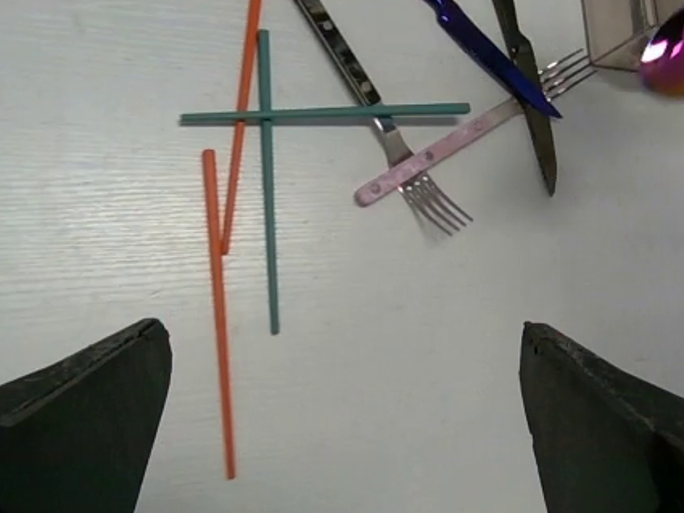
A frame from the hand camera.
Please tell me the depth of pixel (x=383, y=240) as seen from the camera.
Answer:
Approximately 40.6 cm
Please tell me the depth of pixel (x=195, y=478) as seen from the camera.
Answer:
Approximately 34.5 cm
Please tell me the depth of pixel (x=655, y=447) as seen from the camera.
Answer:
Approximately 7.7 cm
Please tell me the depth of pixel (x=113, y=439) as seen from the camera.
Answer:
Approximately 11.9 cm
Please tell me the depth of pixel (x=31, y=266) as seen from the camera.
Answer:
Approximately 33.5 cm
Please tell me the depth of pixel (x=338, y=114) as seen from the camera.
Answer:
Approximately 39.8 cm
